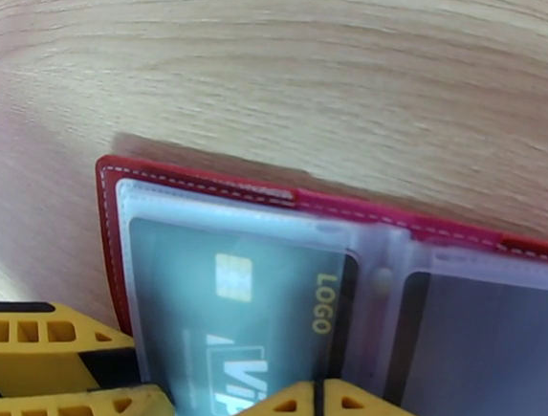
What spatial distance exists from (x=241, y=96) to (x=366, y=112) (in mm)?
28

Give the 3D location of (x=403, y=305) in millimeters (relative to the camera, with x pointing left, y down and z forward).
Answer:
(-26, 20, 76)

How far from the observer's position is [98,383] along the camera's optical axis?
108 mm

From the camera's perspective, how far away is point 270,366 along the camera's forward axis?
9.2cm

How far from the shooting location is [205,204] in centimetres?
8.8

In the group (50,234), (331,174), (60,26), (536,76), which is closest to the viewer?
(536,76)

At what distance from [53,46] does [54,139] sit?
0.032 meters

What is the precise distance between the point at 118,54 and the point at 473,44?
8.8 centimetres

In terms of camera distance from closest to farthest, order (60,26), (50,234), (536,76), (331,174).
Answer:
1. (536,76)
2. (331,174)
3. (60,26)
4. (50,234)

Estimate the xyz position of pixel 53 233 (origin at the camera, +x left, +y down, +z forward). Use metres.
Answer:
(0.084, 0.010, 0.134)

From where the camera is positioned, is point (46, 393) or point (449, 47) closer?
point (449, 47)

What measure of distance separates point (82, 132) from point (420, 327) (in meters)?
0.107

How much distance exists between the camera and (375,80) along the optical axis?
7.3cm

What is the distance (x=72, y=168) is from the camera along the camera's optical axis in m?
0.119

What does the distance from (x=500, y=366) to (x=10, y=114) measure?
0.182 meters

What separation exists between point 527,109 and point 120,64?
9.9 cm

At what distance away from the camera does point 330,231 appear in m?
0.078

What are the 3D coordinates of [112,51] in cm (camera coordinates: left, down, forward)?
(4.6, -4.3, 9.9)

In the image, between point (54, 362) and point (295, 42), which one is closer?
point (295, 42)

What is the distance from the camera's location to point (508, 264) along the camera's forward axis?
0.066m

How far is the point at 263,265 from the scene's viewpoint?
0.085m

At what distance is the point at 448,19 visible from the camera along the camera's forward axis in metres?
0.064

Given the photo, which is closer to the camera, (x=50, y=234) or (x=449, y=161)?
(x=449, y=161)
